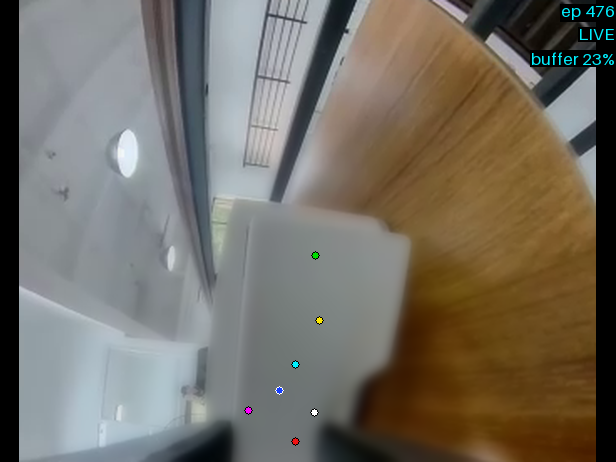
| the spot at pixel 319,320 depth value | 9 cm. |
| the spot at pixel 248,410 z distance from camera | 8 cm. |
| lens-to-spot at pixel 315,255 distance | 10 cm. |
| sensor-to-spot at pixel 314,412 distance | 8 cm. |
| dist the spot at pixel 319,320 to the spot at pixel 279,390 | 3 cm. |
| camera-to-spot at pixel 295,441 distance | 8 cm. |
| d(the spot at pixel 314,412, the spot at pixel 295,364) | 2 cm. |
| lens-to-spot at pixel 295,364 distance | 9 cm. |
